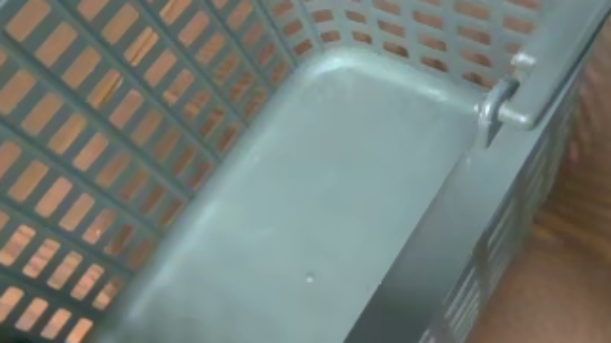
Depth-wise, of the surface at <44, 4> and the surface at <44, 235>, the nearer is the surface at <44, 4>.
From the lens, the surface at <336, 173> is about 47.9 centimetres away.
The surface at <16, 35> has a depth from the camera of 33.7 centimetres.
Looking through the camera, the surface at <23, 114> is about 35.5 centimetres away.
